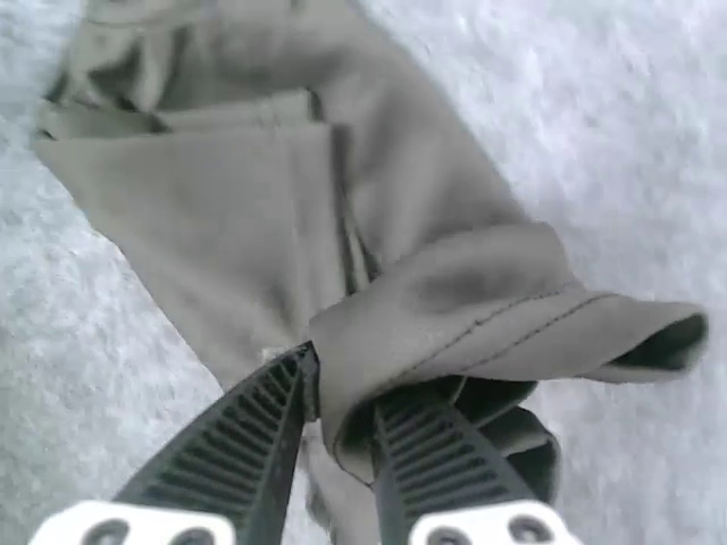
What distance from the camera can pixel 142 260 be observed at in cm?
19.4

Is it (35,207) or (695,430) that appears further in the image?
(695,430)

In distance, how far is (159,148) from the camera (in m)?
0.183

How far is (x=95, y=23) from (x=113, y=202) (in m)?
0.065

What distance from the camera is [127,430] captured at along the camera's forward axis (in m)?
0.220

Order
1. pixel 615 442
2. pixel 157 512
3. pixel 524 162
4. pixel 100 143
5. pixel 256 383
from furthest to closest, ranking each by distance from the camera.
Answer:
pixel 615 442 → pixel 524 162 → pixel 100 143 → pixel 256 383 → pixel 157 512

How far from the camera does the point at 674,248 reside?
8.64 inches

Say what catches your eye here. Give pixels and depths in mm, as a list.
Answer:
- olive shirt [228, 217]: 190 mm

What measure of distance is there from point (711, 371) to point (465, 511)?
0.211 m

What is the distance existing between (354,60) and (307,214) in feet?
0.188

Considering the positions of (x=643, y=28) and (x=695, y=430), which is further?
(x=695, y=430)

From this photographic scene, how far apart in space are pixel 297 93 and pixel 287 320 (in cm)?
8.4

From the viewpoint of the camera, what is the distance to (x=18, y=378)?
21.2cm

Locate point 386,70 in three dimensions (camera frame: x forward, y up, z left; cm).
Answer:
(18.6, 7.3, -0.4)

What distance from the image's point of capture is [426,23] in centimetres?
19.3

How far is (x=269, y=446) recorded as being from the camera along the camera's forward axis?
9.4cm

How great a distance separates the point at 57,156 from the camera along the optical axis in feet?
0.614

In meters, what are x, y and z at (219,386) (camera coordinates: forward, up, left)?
(0.218, -0.048, 0.066)
